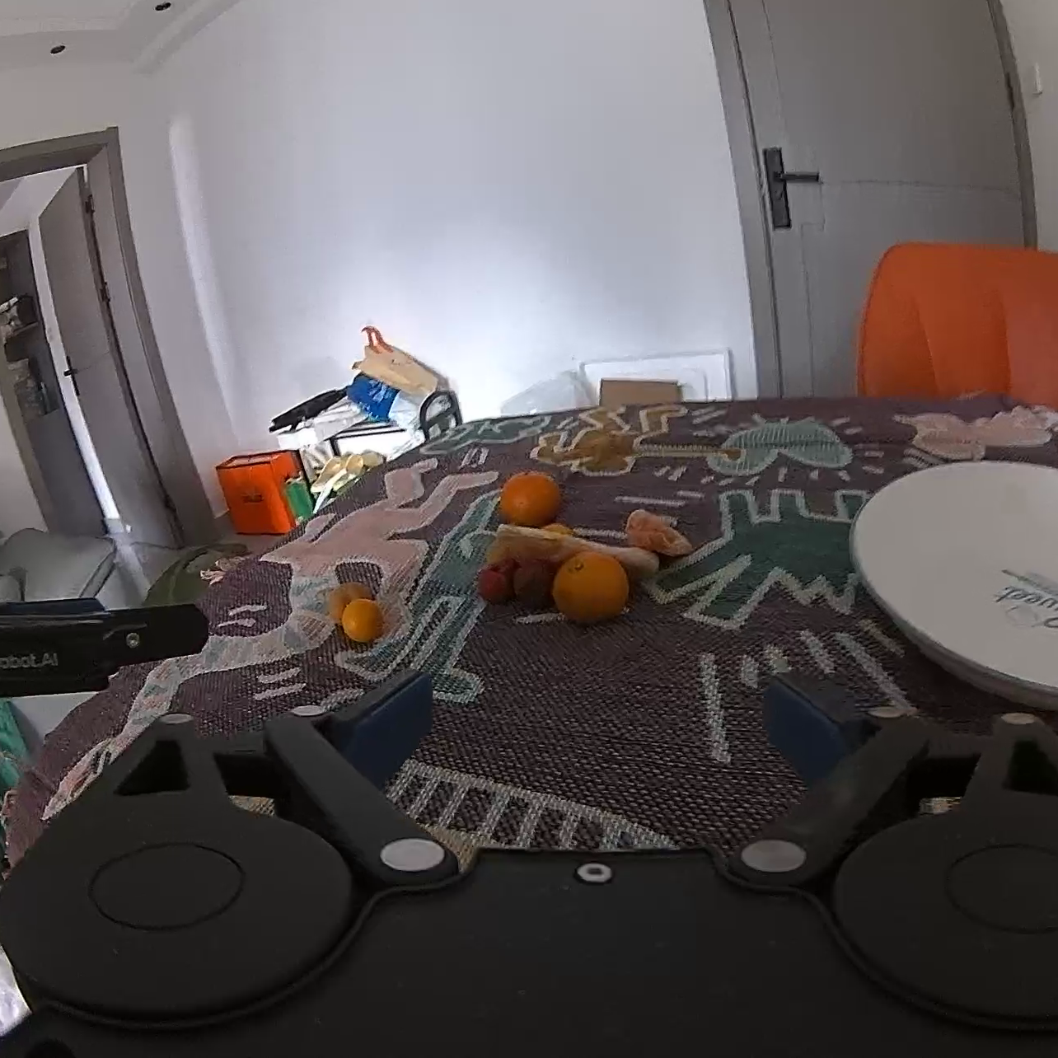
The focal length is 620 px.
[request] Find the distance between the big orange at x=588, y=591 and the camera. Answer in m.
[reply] 0.305 m
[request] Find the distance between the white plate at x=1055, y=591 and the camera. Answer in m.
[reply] 0.255 m
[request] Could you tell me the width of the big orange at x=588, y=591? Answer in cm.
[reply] 3.8 cm
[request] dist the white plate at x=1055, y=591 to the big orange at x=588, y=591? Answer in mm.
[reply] 249 mm
